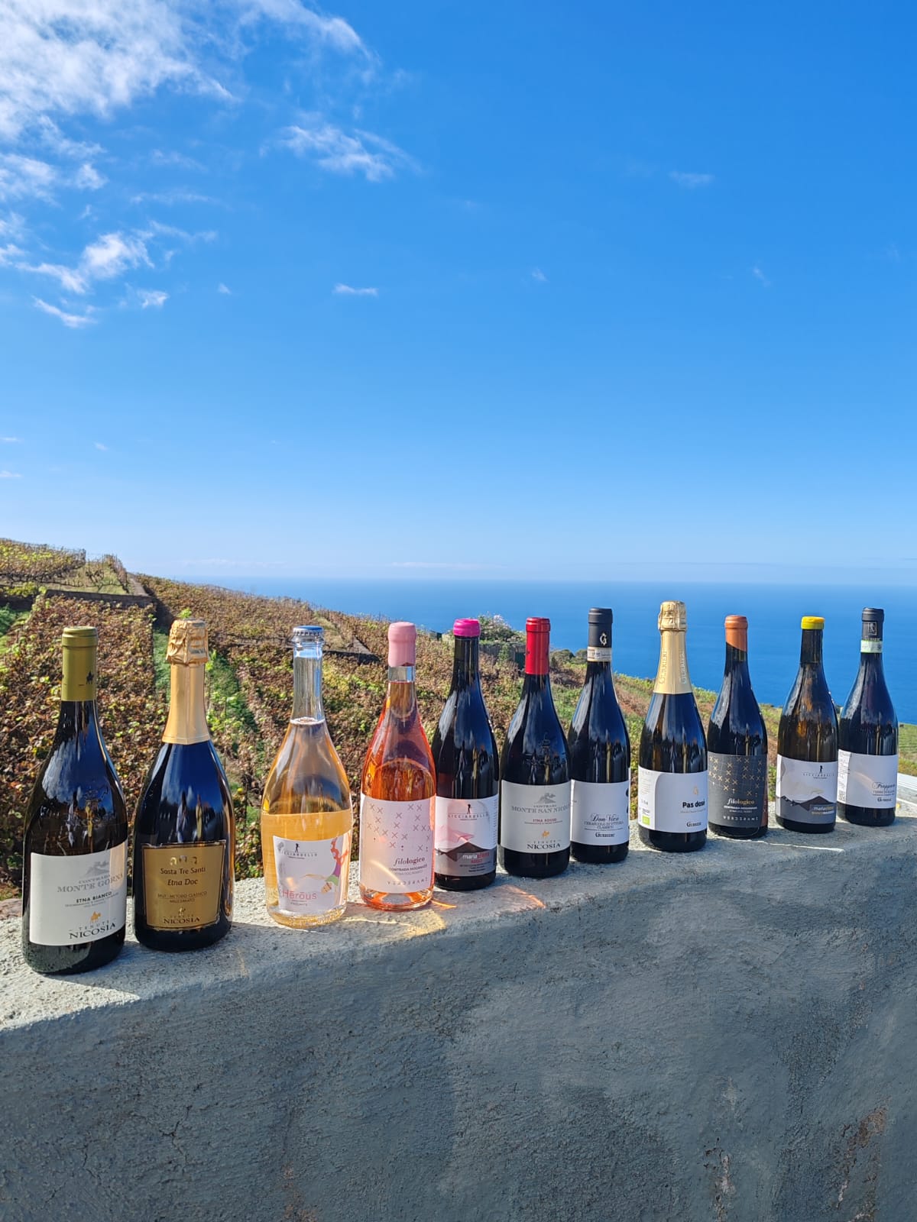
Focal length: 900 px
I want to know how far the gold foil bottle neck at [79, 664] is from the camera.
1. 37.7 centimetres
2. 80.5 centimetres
2
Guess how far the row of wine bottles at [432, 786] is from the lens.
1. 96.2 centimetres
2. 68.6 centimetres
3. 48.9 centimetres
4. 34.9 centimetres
1
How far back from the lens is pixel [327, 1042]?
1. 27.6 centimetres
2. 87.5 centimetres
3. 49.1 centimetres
2
